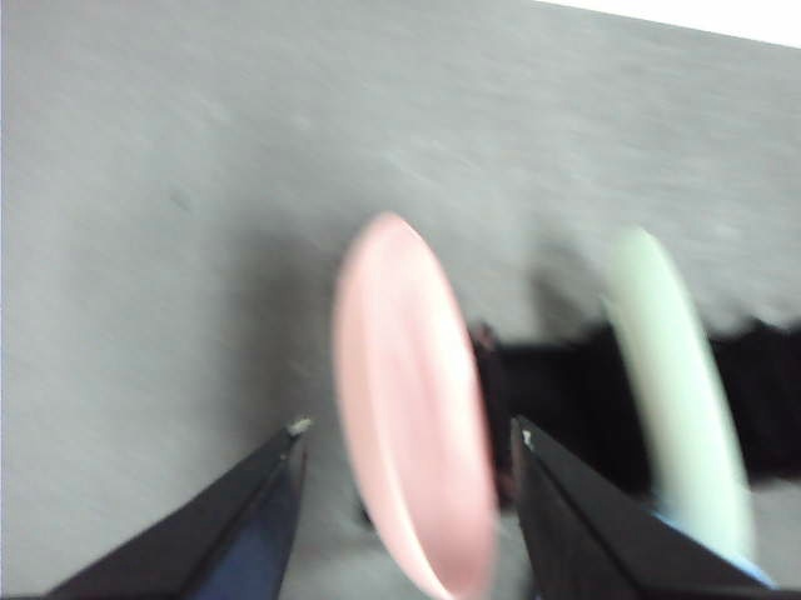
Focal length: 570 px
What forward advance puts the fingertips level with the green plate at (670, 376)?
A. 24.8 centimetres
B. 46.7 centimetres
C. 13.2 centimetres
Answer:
C
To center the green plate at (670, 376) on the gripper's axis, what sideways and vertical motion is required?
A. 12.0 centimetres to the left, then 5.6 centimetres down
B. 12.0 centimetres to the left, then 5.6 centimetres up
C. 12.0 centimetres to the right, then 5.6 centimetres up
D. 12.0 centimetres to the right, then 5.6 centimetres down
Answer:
D
